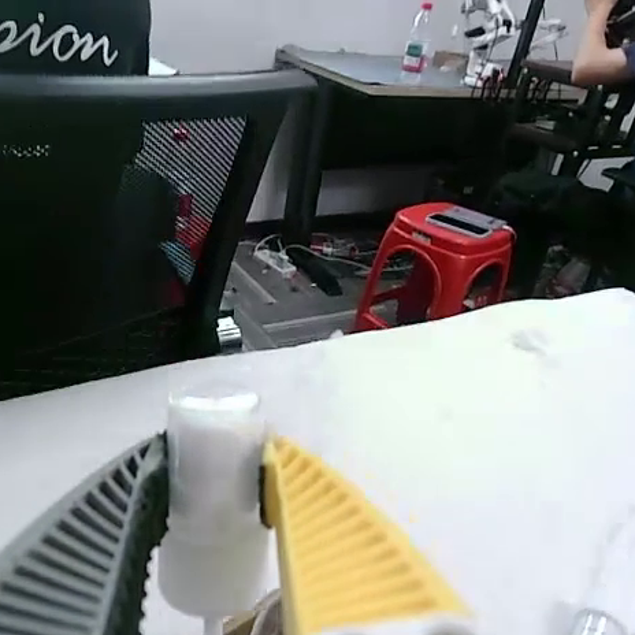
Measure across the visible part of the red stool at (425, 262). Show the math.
Physical span ≈ 37.3 cm
Opposite edges: (371, 272), (512, 247)
Span in the image = √((512 - 371)² + (272 - 247)²) = 143 px
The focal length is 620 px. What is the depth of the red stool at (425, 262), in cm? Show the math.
Depth = focal length × physical span / span in the image = 620 × 37.3 / 143 = 161.7 cm
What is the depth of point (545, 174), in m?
1.788
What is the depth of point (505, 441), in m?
0.419
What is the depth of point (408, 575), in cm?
8.7
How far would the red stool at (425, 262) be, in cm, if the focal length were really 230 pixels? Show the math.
Depth = focal length × physical span / span in the image = 230 × 37.3 / 143 = 60.0 cm
